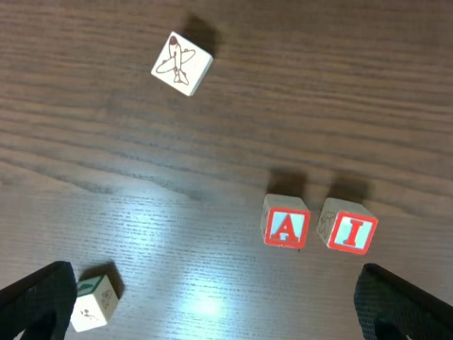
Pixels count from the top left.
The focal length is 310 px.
- If the photo were rotated 90 degrees clockwise, which would be further left: the block at (184, 61) or the plain white cube at (95, 302)?
- the plain white cube
- If a banner gradually covered the image from the bottom up, which of the block at (184, 61) or the plain white cube at (95, 302) would be hidden first?
- the plain white cube
- To push the plain white cube at (95, 302) out of the shot without it ever being centred, should the camera turn right or left?
- right
- If this photo were rotated a full 360 degrees, would the block at (184, 61) end up to the right or left of the plain white cube at (95, 302)?
- right
